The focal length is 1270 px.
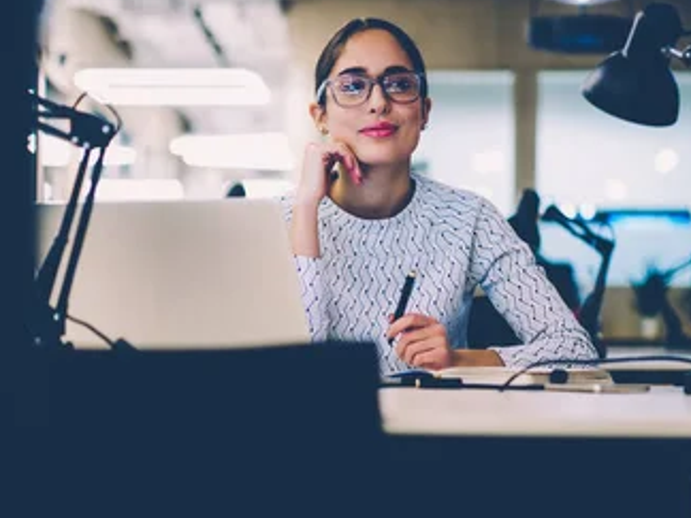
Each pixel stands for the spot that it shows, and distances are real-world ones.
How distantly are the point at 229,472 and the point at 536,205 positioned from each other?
312cm

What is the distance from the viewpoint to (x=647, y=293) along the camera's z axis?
286 inches

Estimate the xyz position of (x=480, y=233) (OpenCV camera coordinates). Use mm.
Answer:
(254, -48, 2408)

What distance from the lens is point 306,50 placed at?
9205 millimetres

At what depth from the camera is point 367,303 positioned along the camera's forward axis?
2.32 metres

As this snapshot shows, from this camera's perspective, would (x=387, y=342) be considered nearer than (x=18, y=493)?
No

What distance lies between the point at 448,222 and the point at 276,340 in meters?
0.71

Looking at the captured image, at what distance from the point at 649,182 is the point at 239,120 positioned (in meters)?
8.51

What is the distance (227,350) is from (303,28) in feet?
27.1

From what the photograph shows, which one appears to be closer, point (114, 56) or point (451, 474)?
point (451, 474)

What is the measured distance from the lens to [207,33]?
1086 cm

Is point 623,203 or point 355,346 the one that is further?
point 623,203

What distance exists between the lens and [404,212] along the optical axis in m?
2.41

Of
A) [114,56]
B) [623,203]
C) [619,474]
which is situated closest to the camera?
[619,474]

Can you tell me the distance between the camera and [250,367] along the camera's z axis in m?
1.11

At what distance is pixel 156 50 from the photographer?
458 inches

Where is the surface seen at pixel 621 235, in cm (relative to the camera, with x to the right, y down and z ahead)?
(188, -16, 881)

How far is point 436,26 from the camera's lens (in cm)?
901

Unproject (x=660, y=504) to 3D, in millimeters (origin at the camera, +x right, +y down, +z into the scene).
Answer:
(370, 289, 1510)

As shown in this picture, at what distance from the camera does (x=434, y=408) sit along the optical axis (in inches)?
62.2

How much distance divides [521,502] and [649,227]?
7414mm

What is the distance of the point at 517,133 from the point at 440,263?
6783mm

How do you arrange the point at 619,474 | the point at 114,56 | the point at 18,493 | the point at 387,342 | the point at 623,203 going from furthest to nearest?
the point at 114,56
the point at 623,203
the point at 387,342
the point at 619,474
the point at 18,493
